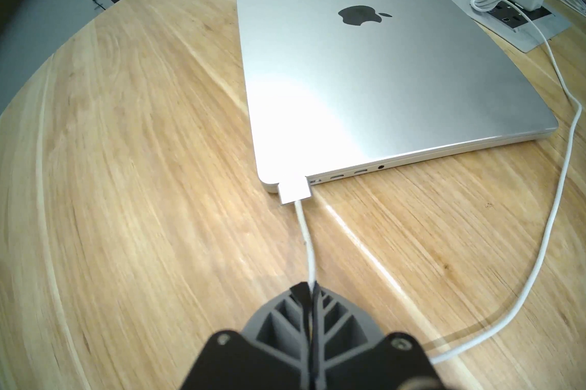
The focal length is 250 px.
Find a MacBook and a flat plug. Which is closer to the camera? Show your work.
MacBook: pixel (358, 89), depth ≈ 16.5 cm
Flat plug: pixel (293, 193), depth ≈ 14.0 cm
Depths: 14.0 < 16.5
Closer: flat plug
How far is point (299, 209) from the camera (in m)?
0.14
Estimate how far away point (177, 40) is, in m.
0.23
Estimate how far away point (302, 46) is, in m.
0.18
